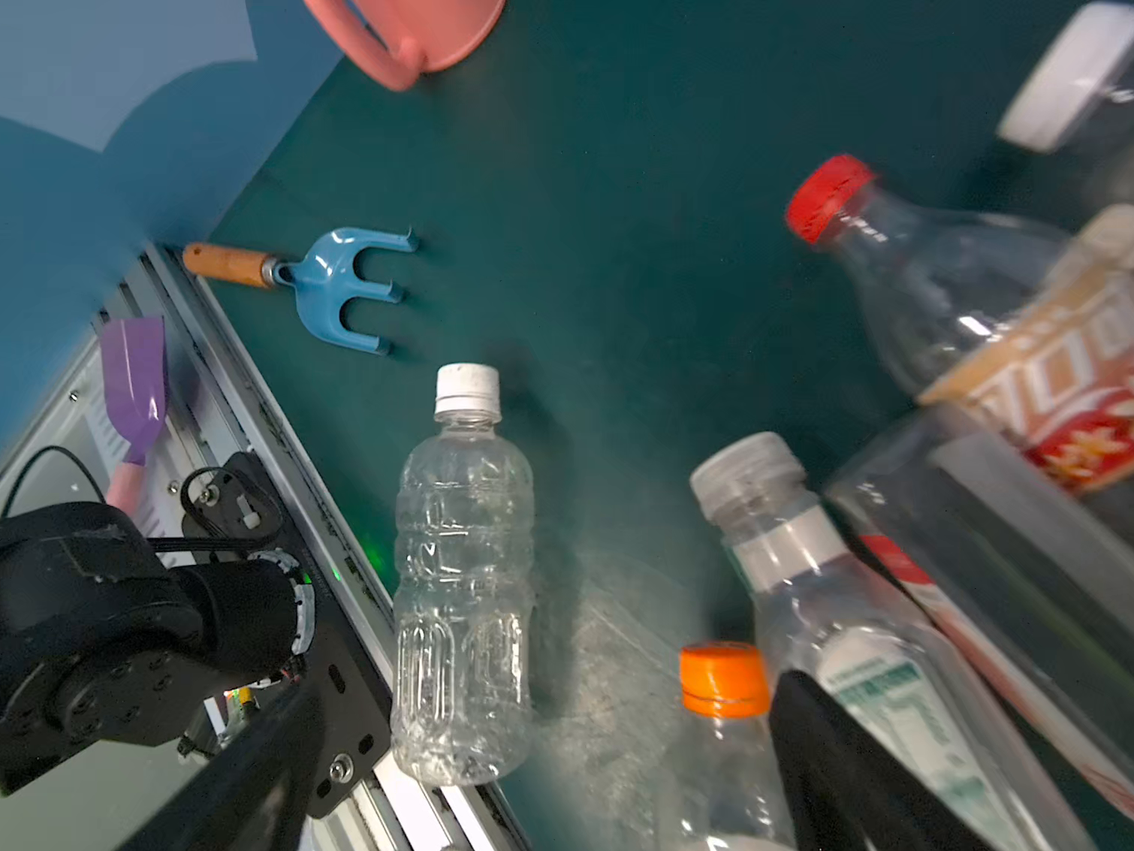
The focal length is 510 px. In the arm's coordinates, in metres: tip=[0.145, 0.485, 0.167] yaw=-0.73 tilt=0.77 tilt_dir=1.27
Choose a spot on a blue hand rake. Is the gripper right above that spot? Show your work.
Blue hand rake: at (345, 288)
Spot straight below the gripper: (651, 603)
Gap right in the image ≈ -0.184 m
Gap up in the image ≈ 0.175 m
Image right, in the arm's axes = (cos(yaw), sin(yaw)) = (cos(-0.73), sin(-0.73)) = (0.745, -0.667)
Image up, in the arm's axes = (-sin(yaw), cos(yaw)) = (0.667, 0.745)
Move = gap right × image right + gap up × image up = -0.184 × (0.745, -0.667) + 0.175 × (0.667, 0.745) = (-0.020, 0.253) m
Target = tip + move = (0.145, 0.485) + (-0.020, 0.253) = (0.125, 0.738) m
Distance to move = √((-0.020)² + 0.253²) = 0.254 m
Lined up (within 0.02 m)? 0.254 ≥ 0.02, so no
